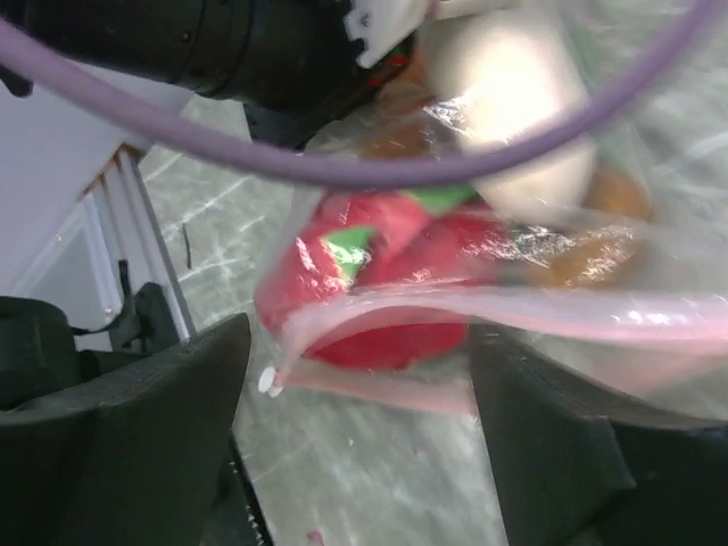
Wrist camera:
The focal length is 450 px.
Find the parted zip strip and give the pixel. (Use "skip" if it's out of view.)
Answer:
(489, 307)
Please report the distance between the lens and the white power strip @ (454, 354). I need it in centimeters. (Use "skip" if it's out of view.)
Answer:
skip
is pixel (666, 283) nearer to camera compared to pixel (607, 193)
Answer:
no
